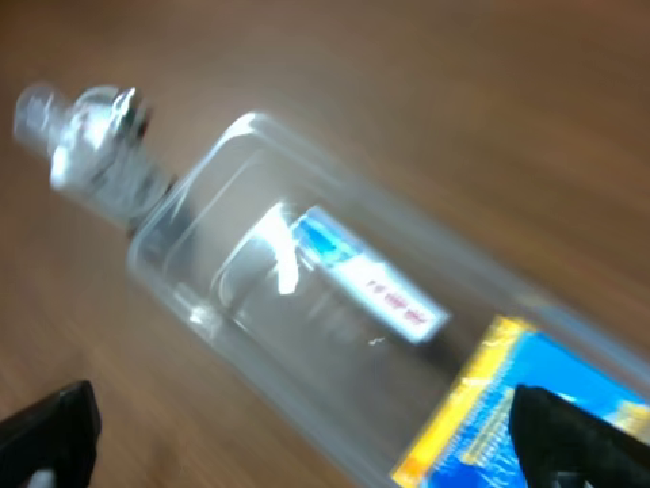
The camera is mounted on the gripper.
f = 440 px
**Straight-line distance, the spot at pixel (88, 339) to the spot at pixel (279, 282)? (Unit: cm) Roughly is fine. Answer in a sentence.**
I get 18 centimeters.

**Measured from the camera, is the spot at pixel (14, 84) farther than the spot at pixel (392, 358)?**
yep

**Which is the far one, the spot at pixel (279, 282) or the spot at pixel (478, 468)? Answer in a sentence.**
That's the spot at pixel (279, 282).

